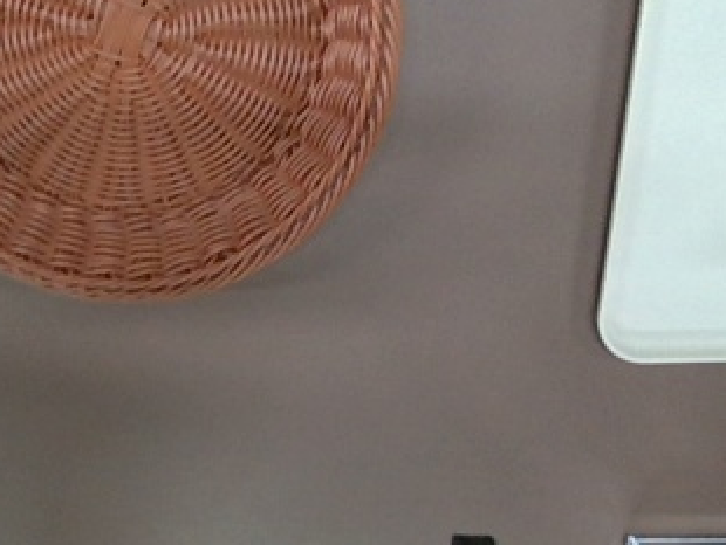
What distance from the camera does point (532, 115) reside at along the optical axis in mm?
554

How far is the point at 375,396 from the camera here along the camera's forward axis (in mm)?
613

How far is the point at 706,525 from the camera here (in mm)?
682

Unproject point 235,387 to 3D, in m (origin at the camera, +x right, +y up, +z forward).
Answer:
(-0.085, -0.076, 0.598)

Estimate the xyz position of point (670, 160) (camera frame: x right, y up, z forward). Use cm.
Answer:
(18.4, 6.8, 57.3)

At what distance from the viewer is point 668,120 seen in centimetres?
56.4

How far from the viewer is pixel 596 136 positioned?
0.56 metres

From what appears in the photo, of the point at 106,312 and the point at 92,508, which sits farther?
the point at 92,508

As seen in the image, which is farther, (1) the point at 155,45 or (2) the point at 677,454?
(2) the point at 677,454

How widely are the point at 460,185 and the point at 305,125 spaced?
0.357ft

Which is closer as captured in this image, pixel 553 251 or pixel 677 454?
pixel 553 251

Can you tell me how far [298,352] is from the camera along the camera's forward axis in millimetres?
593

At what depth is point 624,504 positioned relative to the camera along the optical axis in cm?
66.7

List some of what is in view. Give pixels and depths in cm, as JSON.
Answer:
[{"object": "basket", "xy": [115, 3], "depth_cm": 48.5}]

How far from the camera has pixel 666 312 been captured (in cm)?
61.2

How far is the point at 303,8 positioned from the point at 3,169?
0.20 metres

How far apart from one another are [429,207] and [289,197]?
0.10 meters

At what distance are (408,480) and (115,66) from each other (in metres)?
0.34
